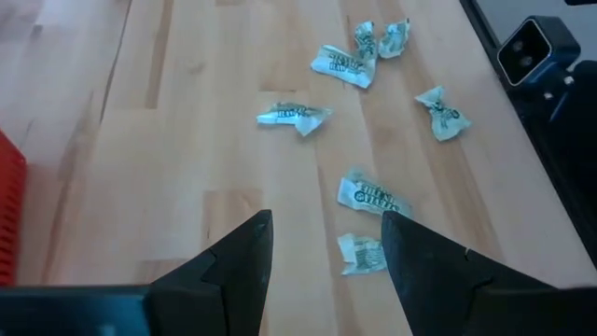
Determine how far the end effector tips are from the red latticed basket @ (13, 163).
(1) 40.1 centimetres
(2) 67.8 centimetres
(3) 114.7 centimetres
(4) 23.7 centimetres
4
